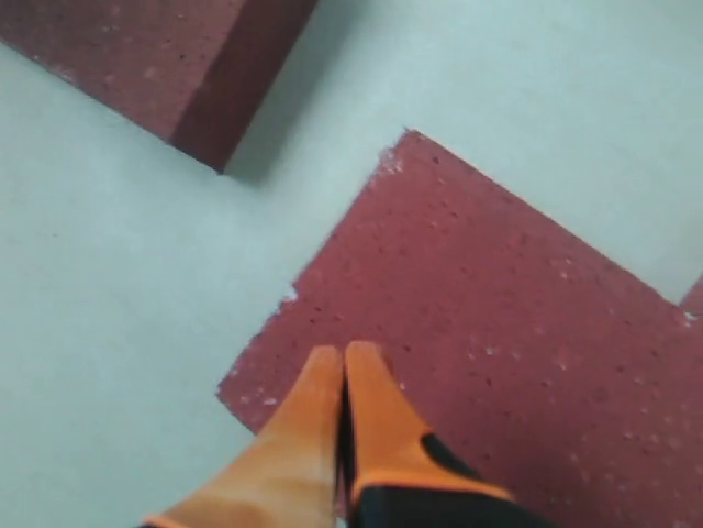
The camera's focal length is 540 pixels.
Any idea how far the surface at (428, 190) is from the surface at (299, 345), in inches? ~2.7 in
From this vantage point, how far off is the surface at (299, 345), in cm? ~18.8 cm
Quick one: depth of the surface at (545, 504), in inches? ~6.6 in
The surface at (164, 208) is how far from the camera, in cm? ~26.2 cm
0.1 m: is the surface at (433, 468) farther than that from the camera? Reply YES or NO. NO
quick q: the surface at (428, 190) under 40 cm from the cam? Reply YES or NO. YES
